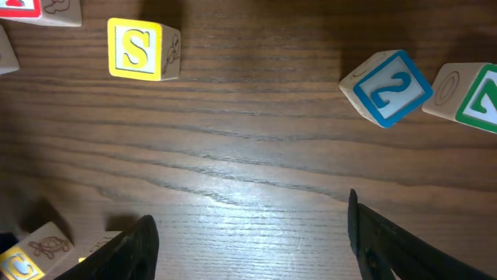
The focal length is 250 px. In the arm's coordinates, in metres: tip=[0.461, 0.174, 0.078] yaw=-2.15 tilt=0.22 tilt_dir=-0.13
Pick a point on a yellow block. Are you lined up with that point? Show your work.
Yellow block: pixel (19, 268)
Spot straight below the gripper: (258, 162)
Error right in the image ≈ -0.175 m
Error up in the image ≈ -0.082 m
Image right, in the arm's axes = (cos(yaw), sin(yaw)) = (cos(-2.15), sin(-2.15)) = (-0.547, -0.837)
Image up, in the arm's axes = (-sin(yaw), cos(yaw)) = (0.837, -0.547)
Move = error right × image right + error up × image up = -0.175 × (-0.547, -0.837) + (-0.082) × (0.837, -0.547) = (0.027, 0.191) m
Goal = tip + move = (0.461, 0.174) + (0.027, 0.191) = (0.488, 0.365) m
Length of the move = √(0.027² + 0.191²) = 0.193 m
Lined up (within 0.02 m)? 0.193 ≥ 0.02, so no
